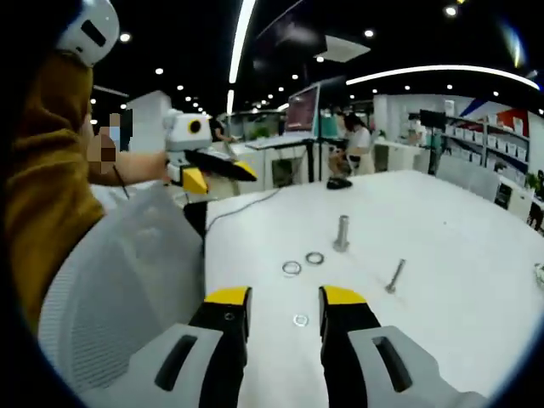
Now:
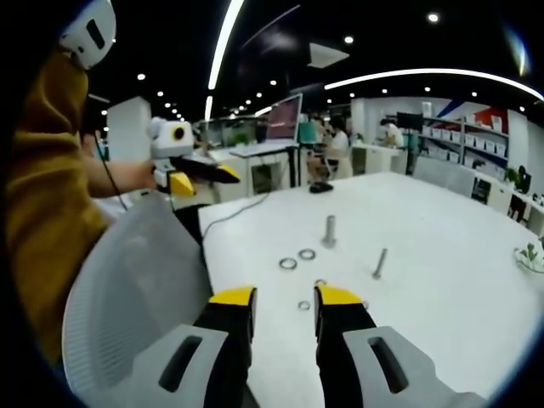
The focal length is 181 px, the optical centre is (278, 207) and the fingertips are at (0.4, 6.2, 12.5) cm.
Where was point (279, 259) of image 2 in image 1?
[283, 262]
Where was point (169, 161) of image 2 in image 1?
[184, 155]
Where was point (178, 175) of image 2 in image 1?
[192, 171]
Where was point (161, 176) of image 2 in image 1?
[174, 170]
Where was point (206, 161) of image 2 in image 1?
[222, 156]
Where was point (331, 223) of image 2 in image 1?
[343, 224]
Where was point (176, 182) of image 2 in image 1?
[188, 178]
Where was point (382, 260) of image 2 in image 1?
[399, 272]
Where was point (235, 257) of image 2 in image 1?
[239, 254]
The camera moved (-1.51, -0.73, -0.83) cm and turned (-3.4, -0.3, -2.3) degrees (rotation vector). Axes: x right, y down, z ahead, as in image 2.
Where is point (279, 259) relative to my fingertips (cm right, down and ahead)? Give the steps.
In image 1: (283, 262)
Lens distortion: small
Corrected for the turn = (283, 262) rotated by (3.4, 0.3, 2.3) degrees = (282, 251)
Shift in y = 251 - 259 = -8 px, too small to triangulate
Estimated depth ≈ 34.4 cm
Right of the camera ≈ 0.2 cm
Down from the camera ≈ 10.2 cm
Offset = (right, down, depth) - fingertips = (0.2, 10.2, 34.4) - (0.4, 6.2, 12.5) = (-0.2, 4.0, 21.9) cm
If I closed now, would that point be between the fingertips? no
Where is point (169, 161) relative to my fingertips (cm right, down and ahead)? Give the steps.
In image 1: (184, 155)
Lens distortion: too large to triangulate
Estimated depth ≈ 25.4 cm
Right of the camera ≈ -18.0 cm
Down from the camera ≈ -7.6 cm
Offset = (right, down, depth) - fingertips = (-18.0, -7.6, 25.4) - (0.4, 6.2, 12.5) = (-18.4, -13.8, 12.9) cm
If I closed now, would that point be between the fingertips? no
